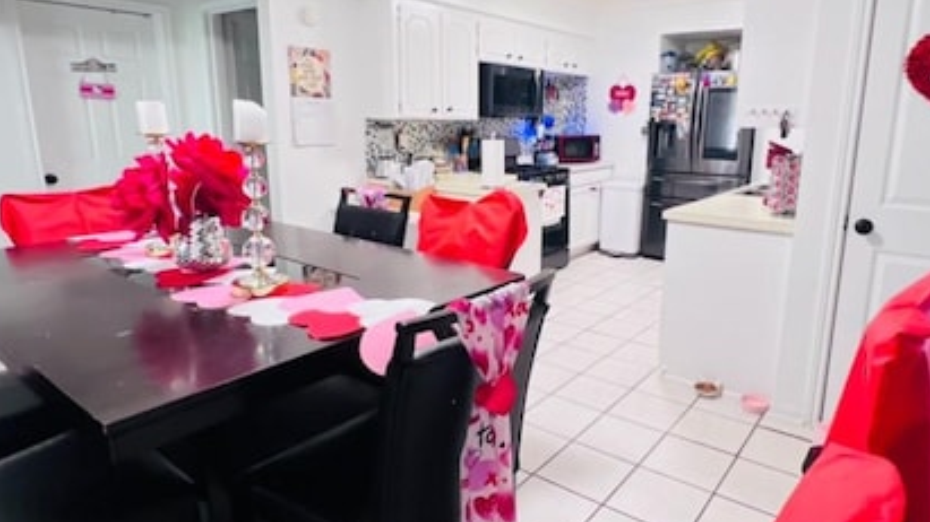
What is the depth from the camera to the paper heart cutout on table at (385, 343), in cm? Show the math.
Opposite edges: (359, 357), (424, 314)
Actual span across the line of sight ≈ 16.4 cm
Apparent span = √((424 - 359)² + (357 - 314)²) = 78 px
Focal length ≈ 580 px
Depth = focal length × actual span / apparent span = 580 × 16.4 / 78 = 121.9 cm
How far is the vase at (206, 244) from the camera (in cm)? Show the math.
Opposite edges: (173, 247), (232, 247)
Actual span across the line of sight ≈ 18.1 cm
Apparent span = 232 - 173 = 59 px
Depth = focal length × actual span / apparent span = 580 × 18.1 / 59 = 177.9 cm
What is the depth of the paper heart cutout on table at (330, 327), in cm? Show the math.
Opposite edges: (289, 324), (362, 327)
Actual span across the line of sight ≈ 17.4 cm
Apparent span = √((362 - 289)² + (327 - 324)²) = 73 px
Depth = focal length × actual span / apparent span = 580 × 17.4 / 73 = 138.2 cm
